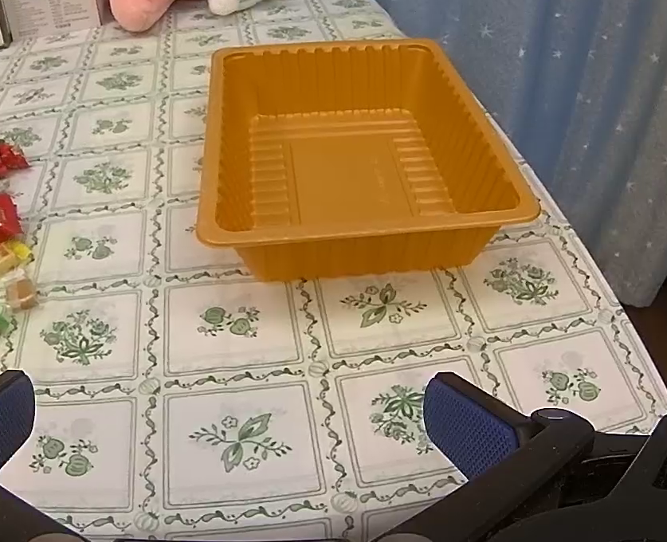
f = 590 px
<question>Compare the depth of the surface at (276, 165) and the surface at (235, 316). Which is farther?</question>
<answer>The surface at (276, 165)</answer>
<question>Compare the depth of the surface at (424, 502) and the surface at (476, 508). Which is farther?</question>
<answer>The surface at (424, 502)</answer>
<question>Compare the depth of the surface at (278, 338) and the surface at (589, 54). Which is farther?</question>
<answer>The surface at (589, 54)</answer>
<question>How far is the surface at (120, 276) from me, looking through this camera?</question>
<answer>15.7 inches</answer>
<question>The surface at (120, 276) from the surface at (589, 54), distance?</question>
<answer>40.7 inches</answer>
